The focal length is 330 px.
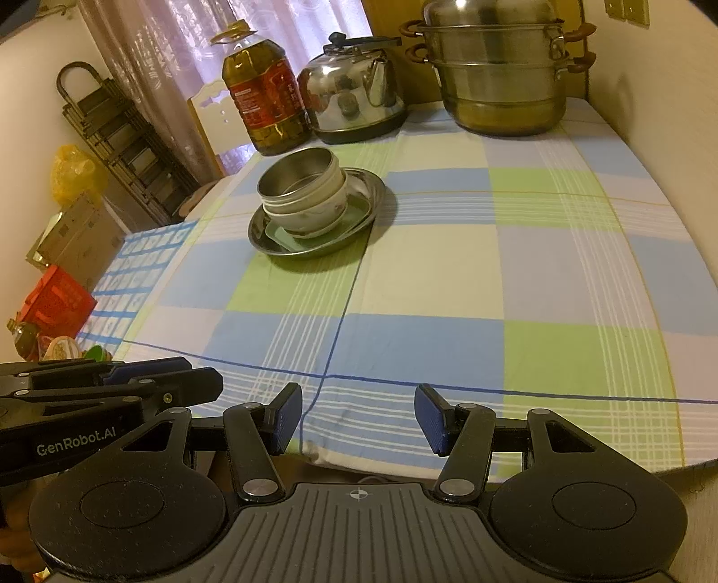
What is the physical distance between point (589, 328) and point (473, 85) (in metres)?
0.452

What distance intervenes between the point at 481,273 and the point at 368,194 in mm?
226

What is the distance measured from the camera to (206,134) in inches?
58.68

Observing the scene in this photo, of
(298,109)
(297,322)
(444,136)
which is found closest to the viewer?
(297,322)

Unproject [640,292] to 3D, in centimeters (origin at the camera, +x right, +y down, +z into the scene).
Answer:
(30.5, -1.8, 26.3)

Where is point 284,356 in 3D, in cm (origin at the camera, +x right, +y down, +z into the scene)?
(-8.0, 5.1, 36.0)

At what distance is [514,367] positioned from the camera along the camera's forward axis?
0.888ft

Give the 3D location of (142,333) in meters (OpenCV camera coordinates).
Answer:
(-0.349, 0.039, 0.462)

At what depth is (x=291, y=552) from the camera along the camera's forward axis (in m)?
0.041

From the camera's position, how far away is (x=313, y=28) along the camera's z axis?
1203mm

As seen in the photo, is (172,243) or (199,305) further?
(172,243)

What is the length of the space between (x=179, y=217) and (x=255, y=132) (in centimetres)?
162.9

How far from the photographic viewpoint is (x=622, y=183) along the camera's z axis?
365mm

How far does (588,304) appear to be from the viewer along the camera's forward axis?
0.280m

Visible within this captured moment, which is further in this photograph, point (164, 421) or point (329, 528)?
point (164, 421)

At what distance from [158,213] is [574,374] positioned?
244.3 centimetres

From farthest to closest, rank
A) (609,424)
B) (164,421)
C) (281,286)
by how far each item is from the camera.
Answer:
(281,286) > (609,424) > (164,421)

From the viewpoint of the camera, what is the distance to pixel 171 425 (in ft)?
0.258

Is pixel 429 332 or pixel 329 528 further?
pixel 429 332

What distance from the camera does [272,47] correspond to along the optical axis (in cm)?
55.7

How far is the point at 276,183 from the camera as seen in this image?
462 mm

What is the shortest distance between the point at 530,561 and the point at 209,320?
45.8 centimetres

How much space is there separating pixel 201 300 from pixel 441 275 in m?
0.346
